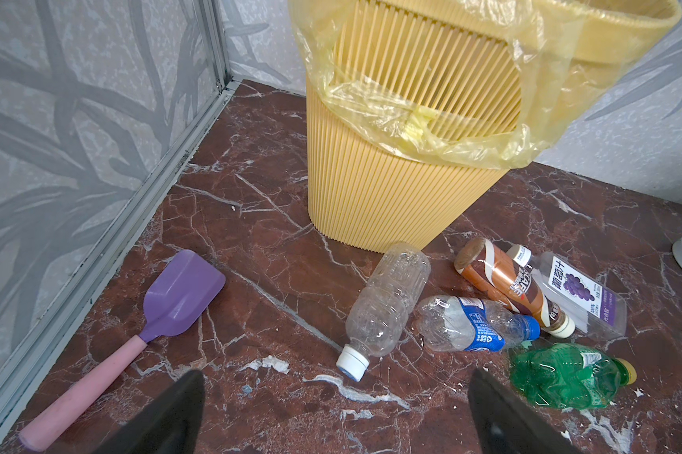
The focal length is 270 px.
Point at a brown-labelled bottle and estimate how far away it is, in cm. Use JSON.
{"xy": [507, 281], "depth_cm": 34.5}
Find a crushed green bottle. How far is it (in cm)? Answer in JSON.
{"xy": [564, 376], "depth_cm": 30.2}
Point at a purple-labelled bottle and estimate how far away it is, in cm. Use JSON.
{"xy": [580, 292], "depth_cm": 37.2}
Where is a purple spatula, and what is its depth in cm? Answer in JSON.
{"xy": [176, 298], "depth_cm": 30.7}
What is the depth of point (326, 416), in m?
0.290
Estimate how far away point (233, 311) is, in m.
0.328
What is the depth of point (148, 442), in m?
0.068
